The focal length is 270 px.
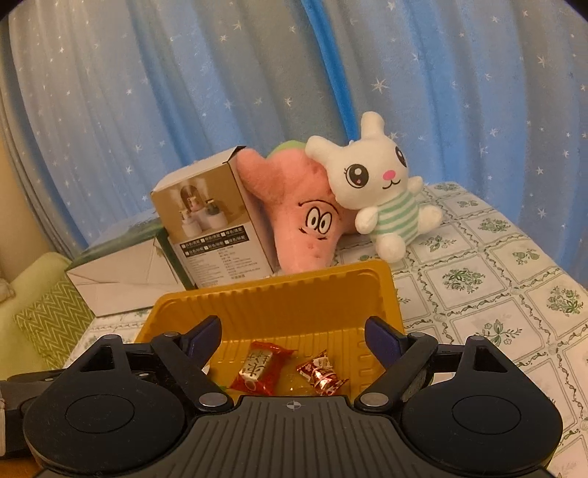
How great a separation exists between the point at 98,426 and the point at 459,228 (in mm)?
442

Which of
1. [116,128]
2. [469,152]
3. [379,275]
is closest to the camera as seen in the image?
[379,275]

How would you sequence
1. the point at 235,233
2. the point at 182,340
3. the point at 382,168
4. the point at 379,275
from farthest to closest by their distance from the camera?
the point at 235,233 → the point at 382,168 → the point at 379,275 → the point at 182,340

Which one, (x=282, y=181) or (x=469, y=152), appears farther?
(x=469, y=152)

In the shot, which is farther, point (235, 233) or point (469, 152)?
point (469, 152)

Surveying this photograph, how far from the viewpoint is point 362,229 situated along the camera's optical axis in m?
0.341

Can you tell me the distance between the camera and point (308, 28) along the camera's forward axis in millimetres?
382

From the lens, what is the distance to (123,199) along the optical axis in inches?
32.16

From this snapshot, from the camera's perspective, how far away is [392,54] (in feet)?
1.249

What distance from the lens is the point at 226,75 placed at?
521 millimetres

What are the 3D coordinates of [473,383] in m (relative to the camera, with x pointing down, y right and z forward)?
(0.034, 0.048, 0.055)

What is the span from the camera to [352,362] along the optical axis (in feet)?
0.807

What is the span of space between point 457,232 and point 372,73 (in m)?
0.323

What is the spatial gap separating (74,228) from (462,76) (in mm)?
1533

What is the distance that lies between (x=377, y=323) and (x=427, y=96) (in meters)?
0.496

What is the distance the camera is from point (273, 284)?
0.274 m

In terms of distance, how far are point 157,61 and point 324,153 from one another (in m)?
0.616

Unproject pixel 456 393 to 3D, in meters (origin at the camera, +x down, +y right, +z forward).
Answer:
(0.035, 0.041, 0.053)

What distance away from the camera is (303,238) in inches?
14.16

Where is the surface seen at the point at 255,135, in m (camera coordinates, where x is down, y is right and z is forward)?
(-0.277, -0.088, 0.598)

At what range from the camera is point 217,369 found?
0.286 metres

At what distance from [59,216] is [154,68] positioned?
0.894m
